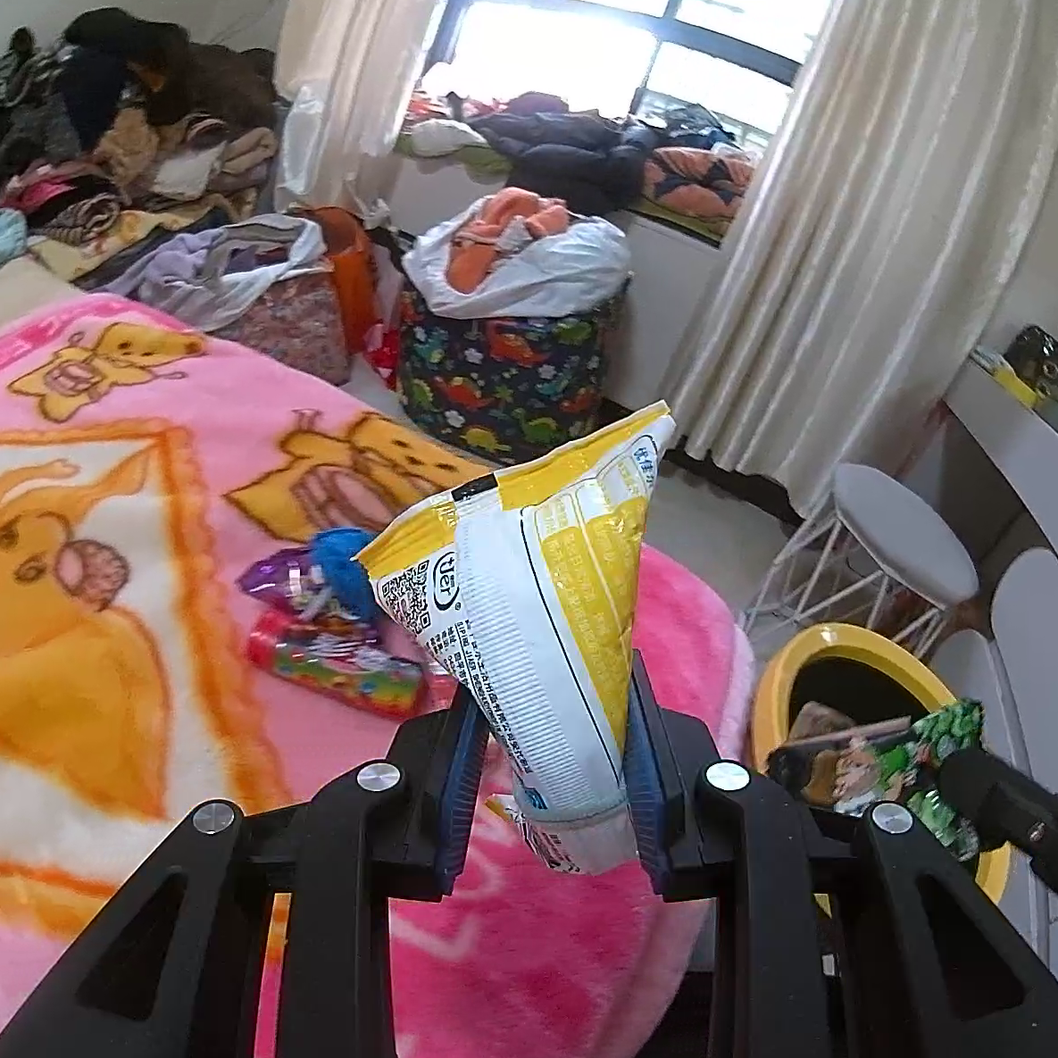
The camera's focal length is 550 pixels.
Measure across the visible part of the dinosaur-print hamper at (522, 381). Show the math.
Actual size ≈ 50.8 cm
Opposite edges: (395, 371), (601, 388)
Size in the image = √((601 - 395)² + (388 - 371)²) = 207 px
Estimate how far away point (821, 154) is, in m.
0.88
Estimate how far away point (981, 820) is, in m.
0.10
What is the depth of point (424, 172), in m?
1.38
